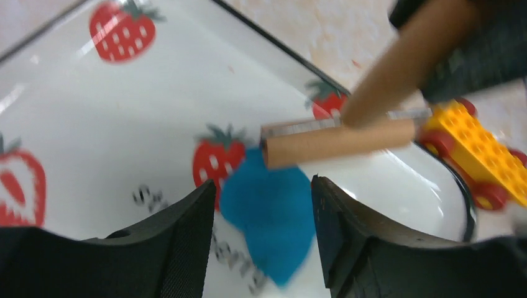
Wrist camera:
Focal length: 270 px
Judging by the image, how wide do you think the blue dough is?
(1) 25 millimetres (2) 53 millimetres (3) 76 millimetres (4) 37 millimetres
(3) 76 millimetres
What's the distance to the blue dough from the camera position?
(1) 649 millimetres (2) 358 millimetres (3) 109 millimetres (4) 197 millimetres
(4) 197 millimetres
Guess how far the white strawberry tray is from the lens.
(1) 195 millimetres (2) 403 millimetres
(1) 195 millimetres
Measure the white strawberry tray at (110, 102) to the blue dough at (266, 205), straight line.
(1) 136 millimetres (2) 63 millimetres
(1) 136 millimetres
